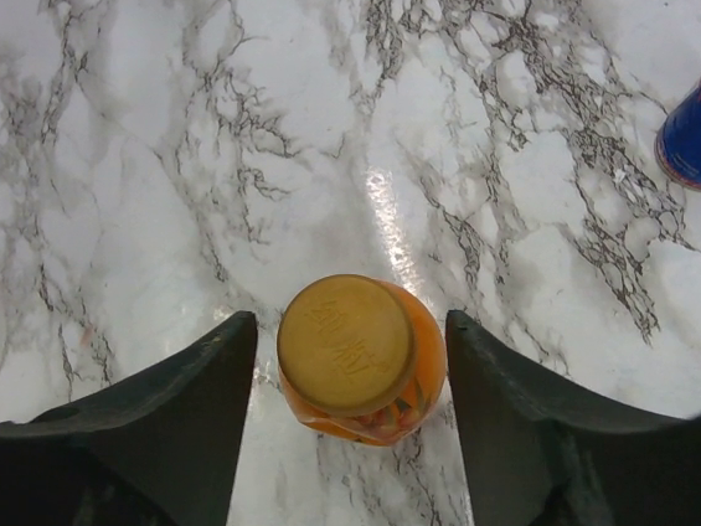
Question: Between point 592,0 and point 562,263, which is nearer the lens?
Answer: point 562,263

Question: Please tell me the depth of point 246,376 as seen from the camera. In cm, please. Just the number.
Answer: 13.9

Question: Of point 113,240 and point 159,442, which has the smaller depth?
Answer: point 159,442

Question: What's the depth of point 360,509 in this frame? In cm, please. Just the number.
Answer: 23.0

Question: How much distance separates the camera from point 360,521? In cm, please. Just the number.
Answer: 22.8

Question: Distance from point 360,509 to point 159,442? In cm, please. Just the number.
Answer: 17.4

